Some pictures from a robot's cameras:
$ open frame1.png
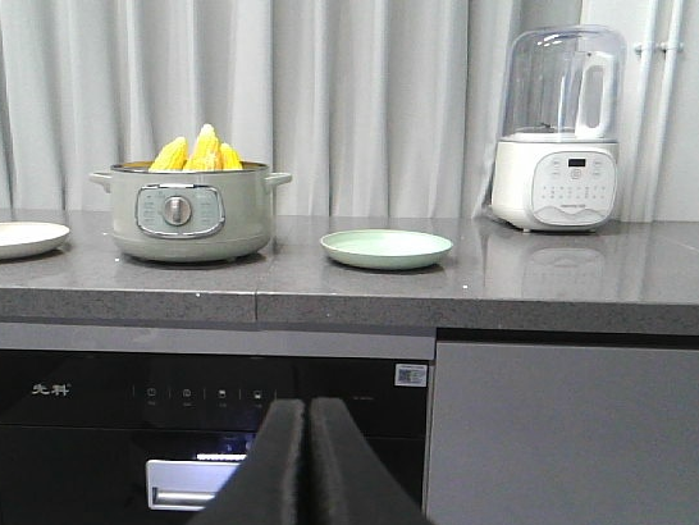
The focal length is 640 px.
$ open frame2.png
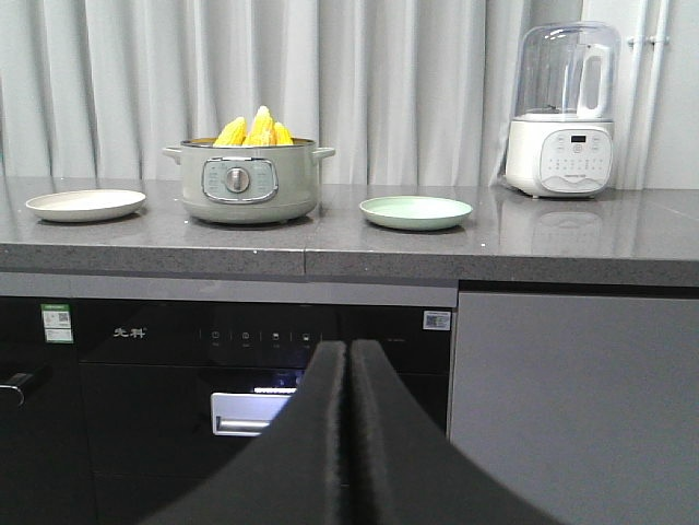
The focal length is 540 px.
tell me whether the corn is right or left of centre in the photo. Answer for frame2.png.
left

